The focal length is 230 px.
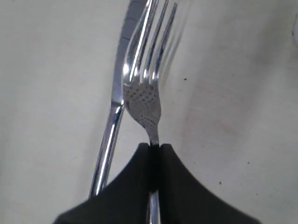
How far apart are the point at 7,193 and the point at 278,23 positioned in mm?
261

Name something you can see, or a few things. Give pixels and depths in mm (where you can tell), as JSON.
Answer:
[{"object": "knife", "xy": [114, 117], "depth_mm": 187}, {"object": "table", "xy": [232, 93], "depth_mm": 172}, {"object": "steel fork", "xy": [144, 89]}]

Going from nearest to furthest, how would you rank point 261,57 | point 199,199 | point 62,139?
point 199,199, point 261,57, point 62,139

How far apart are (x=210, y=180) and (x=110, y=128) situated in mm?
90

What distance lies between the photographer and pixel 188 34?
17.2 centimetres

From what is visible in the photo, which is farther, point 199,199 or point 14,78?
point 14,78

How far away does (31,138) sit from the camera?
199 mm

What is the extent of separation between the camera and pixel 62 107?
19.2 centimetres

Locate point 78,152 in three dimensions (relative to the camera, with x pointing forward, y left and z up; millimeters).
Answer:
(195, 59, -42)

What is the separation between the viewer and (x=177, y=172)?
88 millimetres

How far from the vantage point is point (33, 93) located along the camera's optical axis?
7.66 inches

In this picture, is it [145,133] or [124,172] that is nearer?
[124,172]

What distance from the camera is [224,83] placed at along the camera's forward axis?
6.79 inches

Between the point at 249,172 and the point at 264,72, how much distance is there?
0.250 feet

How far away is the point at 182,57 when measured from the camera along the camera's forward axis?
0.573 feet

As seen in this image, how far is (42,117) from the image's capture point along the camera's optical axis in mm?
196

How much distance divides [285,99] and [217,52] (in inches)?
2.35

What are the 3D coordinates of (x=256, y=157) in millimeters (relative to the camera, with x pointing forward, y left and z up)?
(175, -82, -41)
